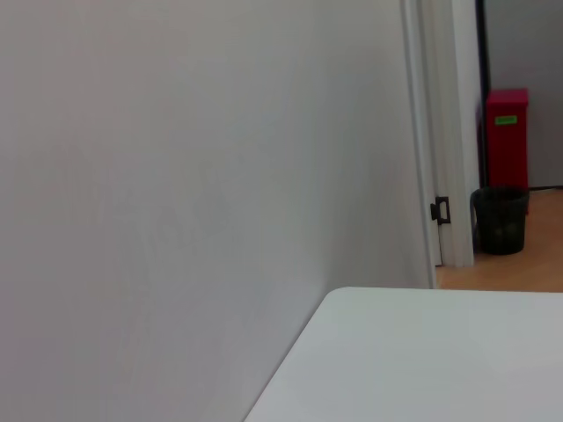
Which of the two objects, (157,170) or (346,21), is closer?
(157,170)

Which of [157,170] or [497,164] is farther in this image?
[497,164]

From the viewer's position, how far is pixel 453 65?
2140mm

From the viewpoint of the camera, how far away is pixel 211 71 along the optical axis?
20.77 inches

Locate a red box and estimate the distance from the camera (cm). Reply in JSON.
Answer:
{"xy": [508, 132], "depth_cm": 265.4}

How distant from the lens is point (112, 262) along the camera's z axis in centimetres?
39.5

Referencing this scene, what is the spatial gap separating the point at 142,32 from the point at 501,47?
289.1cm

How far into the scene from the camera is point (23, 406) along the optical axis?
324 millimetres

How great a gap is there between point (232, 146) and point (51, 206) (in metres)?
0.243

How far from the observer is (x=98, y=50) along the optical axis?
0.389 metres

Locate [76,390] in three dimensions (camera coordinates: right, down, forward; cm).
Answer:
(-13.3, 11.9, 36.2)

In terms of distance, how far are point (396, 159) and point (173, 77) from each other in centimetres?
83.5

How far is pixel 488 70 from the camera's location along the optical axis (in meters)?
2.955

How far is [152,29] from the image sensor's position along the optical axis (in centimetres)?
44.6

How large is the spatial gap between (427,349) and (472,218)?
2.000 metres

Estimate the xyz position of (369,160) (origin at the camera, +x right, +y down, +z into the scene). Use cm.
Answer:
(18.0, -10.2, 102.6)

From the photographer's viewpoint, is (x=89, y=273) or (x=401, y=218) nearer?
(x=89, y=273)

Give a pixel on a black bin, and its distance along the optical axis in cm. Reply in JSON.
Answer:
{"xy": [500, 221], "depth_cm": 237.2}

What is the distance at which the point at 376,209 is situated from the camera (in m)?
1.054
